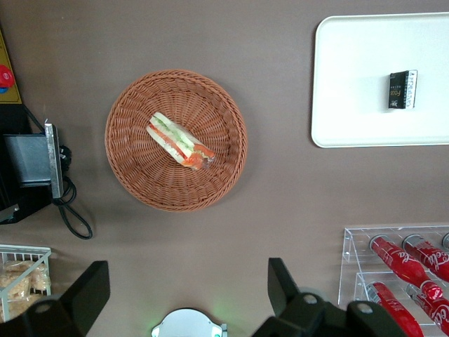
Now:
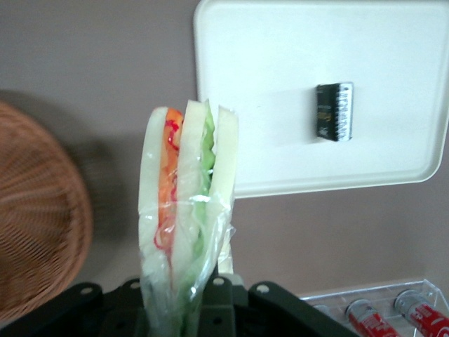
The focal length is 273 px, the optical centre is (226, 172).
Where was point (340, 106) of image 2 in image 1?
[408, 85]
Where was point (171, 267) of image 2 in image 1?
moved
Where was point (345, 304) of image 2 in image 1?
[402, 236]
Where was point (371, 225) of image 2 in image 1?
[425, 176]
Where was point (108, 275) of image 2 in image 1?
[241, 195]
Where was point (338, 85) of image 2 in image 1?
[407, 71]
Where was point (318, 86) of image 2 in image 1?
[391, 74]
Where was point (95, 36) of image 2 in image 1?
[254, 43]
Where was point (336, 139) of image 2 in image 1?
[403, 107]
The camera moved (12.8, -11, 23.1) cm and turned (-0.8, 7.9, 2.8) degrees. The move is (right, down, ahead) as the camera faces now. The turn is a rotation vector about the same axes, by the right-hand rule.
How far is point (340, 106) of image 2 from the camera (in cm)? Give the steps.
Same point in image 1: (408, 85)
Lens distortion: small
Without the rotation = (408, 85) rotated by (0.8, -7.9, -2.8) degrees = (355, 80)
Disparity in y = 80 - 106 = -26 px
Pixels from centre = 80 - 172 = -92 px
Depth = (focal length * move down - pixels from centre * move ahead) / disparity = (273 * (-11) - (-92) * 23.1) / (-26) = (-3003 - (-2125.2)) / (-26) = -877.8 / (-26) = 33.8 cm
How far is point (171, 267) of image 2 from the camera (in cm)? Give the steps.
Same point in image 1: it moved, so can't triangulate
Depth: about 11.1 cm
